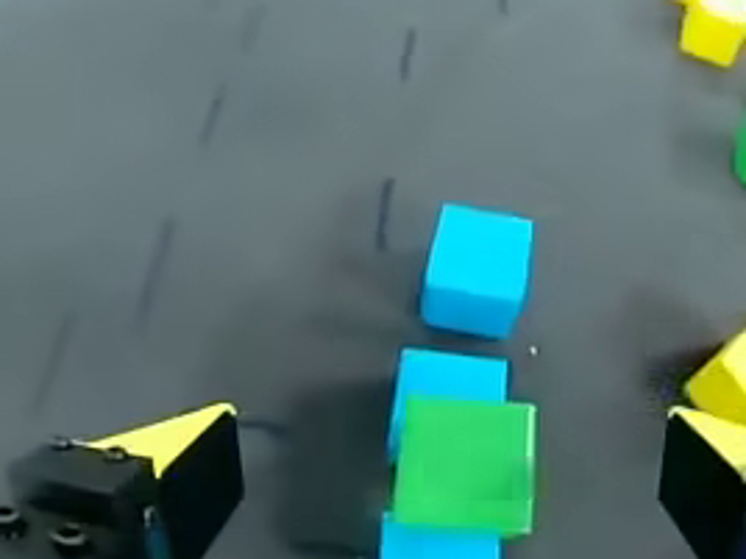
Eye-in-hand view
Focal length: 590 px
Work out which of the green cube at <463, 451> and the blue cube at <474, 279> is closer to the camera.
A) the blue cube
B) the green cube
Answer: B
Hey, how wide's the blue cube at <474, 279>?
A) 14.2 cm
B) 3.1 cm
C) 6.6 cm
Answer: B
